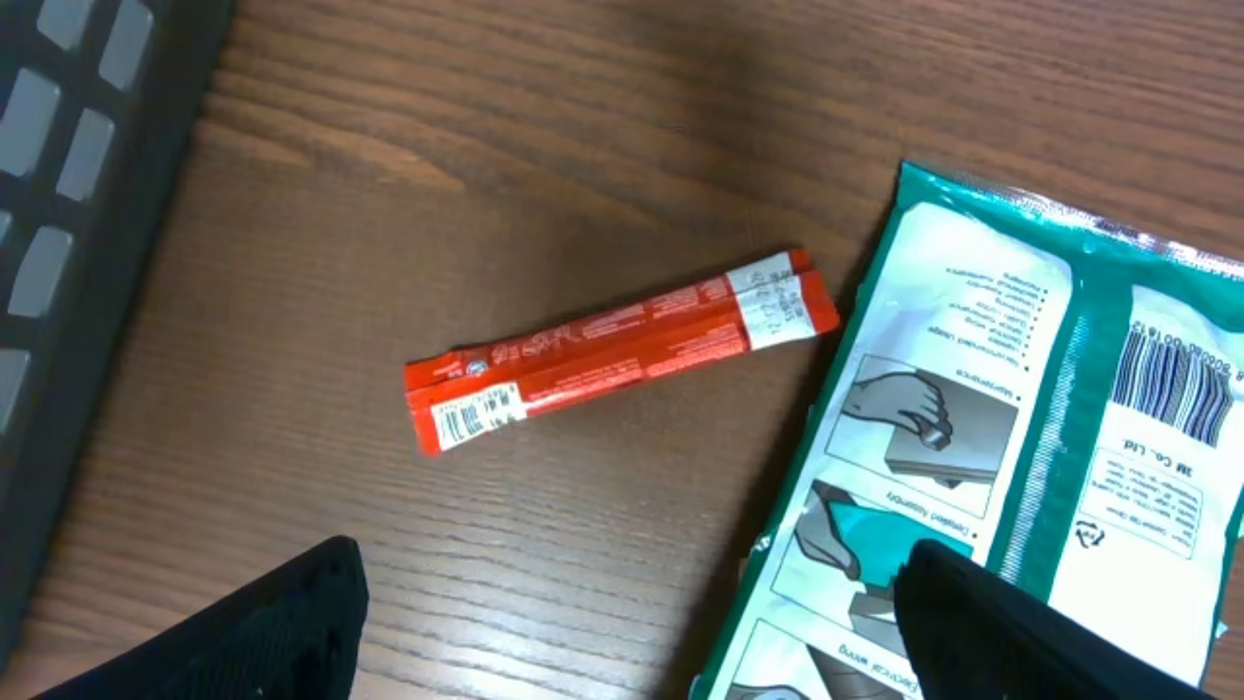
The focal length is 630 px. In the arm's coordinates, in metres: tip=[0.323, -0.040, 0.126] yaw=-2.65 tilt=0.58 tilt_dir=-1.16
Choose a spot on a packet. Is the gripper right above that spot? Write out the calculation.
Packet: at (481, 387)
Going straight down, the gripper lands at: (603, 487)
Error right in the picture ≈ -0.044 m
Error up in the picture ≈ 0.035 m
Picture right, in the arm's axes = (cos(yaw), sin(yaw)) = (cos(-2.65), sin(-2.65)) = (-0.882, -0.472)
Picture up, in the arm's axes = (-sin(yaw), cos(yaw)) = (0.472, -0.882)
Move = error right × picture right + error up × picture up = -0.044 × (-0.882, -0.472) + 0.035 × (0.472, -0.882) = (0.055, -0.010) m
New position = tip + move = (0.323, -0.040) + (0.055, -0.010) = (0.378, -0.050) m
Length of the move = √(0.055² + (-0.010)²) = 0.056 m
Lined up (within 0.02 m)? 0.056 ≥ 0.02, so no
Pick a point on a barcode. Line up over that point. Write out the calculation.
Barcode: at (1173, 382)
Going straight down, the gripper lands at: (603, 487)
Error right in the picture ≈ 0.183 m
Error up in the picture ≈ 0.037 m
Picture right, in the arm's axes = (cos(yaw), sin(yaw)) = (cos(-2.65), sin(-2.65)) = (-0.882, -0.472)
Picture up, in the arm's axes = (-sin(yaw), cos(yaw)) = (0.472, -0.882)
Move = error right × picture right + error up × picture up = 0.183 × (-0.882, -0.472) + 0.037 × (0.472, -0.882) = (-0.144, -0.119) m
New position = tip + move = (0.323, -0.040) + (-0.144, -0.119) = (0.179, -0.159) m
Length of the move = √((-0.144)² + (-0.119)²) = 0.187 m
Lined up to begin with (within 0.02 m)? 0.187 ≥ 0.02, so no
